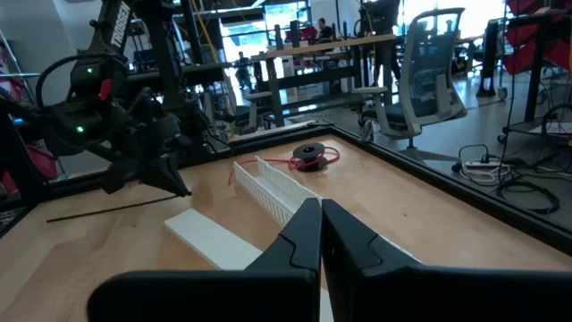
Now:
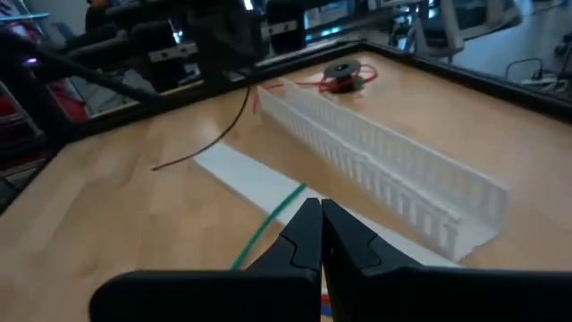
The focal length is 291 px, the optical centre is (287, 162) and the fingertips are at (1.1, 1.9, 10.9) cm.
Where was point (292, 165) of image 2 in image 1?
[256, 235]
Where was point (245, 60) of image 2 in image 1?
[222, 134]
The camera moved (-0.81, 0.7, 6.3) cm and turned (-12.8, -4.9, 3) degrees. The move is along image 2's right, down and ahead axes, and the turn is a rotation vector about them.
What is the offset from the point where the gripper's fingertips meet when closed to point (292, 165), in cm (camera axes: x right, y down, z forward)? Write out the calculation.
Match in image 1: (256, 235)
Lens distortion: small
Without the rotation = (256, 235) rotated by (12.8, 4.9, -3) degrees = (284, 169)
Shift in x = 284 - 292 = -8 px, too small to triangulate
Estimated depth ≈ 36.9 cm
Right of the camera = (x - centre x) · depth / focal length = (292 - 287) · 36.9 / 291 = 0.6 cm
Down from the camera = (y - centre y) · depth / focal length = (165 - 162) · 36.9 / 291 = 0.4 cm
From the fingertips = (right, down, depth) - fingertips = (0.6, 0.4, 36.9) - (1.1, 1.9, 10.9) = (-0.5, -1.5, 26.0) cm
Between the fingers? no
